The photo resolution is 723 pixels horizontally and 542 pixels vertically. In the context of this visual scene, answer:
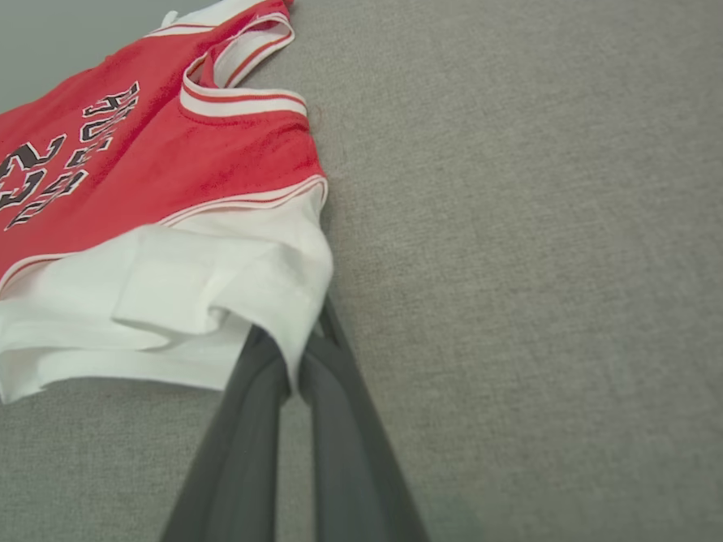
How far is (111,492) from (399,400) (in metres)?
0.134

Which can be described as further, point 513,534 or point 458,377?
point 458,377

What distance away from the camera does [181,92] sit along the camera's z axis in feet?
0.803

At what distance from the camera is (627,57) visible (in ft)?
0.692

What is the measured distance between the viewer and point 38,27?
20.87 inches

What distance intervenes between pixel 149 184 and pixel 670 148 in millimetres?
255

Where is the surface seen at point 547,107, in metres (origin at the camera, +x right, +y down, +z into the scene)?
(0.089, -0.080, 0.204)

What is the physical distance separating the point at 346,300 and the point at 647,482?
117mm

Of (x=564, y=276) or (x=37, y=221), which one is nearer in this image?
(x=564, y=276)

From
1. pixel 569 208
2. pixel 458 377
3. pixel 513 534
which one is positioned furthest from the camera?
pixel 569 208

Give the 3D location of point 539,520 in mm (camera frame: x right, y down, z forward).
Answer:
(56, 79, 134)

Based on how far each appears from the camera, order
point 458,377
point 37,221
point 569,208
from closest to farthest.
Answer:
point 458,377
point 569,208
point 37,221

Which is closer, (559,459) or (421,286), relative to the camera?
(559,459)

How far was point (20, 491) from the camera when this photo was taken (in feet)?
0.549

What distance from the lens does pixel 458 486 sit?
14.2 centimetres

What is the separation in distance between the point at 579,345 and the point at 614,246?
0.143 feet

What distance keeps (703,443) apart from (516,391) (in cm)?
5.5

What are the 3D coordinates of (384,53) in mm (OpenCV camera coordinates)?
(14, -137, 249)

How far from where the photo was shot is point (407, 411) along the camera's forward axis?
154mm

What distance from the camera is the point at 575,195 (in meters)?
0.181

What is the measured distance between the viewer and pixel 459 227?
183 mm

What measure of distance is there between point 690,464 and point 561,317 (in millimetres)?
57

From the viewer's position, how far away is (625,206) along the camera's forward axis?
175 millimetres
